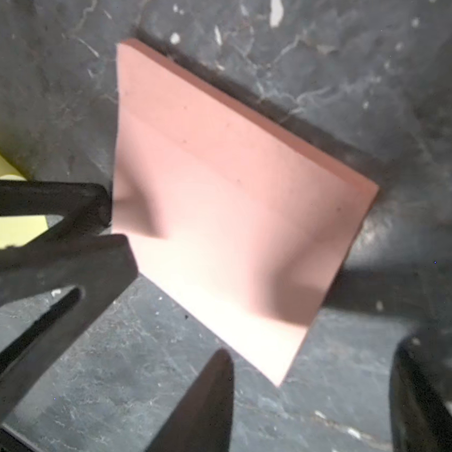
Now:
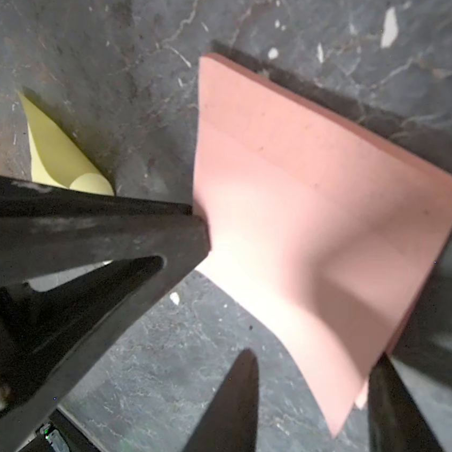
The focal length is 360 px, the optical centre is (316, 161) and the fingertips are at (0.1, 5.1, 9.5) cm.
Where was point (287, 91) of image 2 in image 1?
[193, 76]
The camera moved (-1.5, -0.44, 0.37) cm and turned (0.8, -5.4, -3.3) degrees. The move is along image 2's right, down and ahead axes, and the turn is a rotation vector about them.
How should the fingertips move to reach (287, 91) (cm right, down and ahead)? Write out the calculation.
Same point in image 1: (193, 76)
Lens distortion: small
With the camera's turn undone = (193, 76) rotated by (-0.8, 5.4, 3.3) degrees = (235, 78)
Disparity in x = 235 - 287 = -52 px
Pixels from centre = 235 - 316 = -81 px
Depth = (focal length * move right - pixels from centre * move ahead) / disparity = (360 * (-1.5) - (-81) * 0.37) / (-52) = (-540 - (-29.97)) / (-52) = -510.03 / (-52) = 9.8 cm
Right of the camera = (x - centre x) * depth / focal length = (287 - 316) * 9.8 / 360 = -0.8 cm
Down from the camera = (y - centre y) * depth / focal length = (91 - 161) * 9.8 / 360 = -1.9 cm
Offset = (right, down, depth) - fingertips = (-0.8, -1.9, 9.8) - (0.1, 5.1, 9.5) = (-0.9, -7.0, 0.3) cm
Between the fingers? no
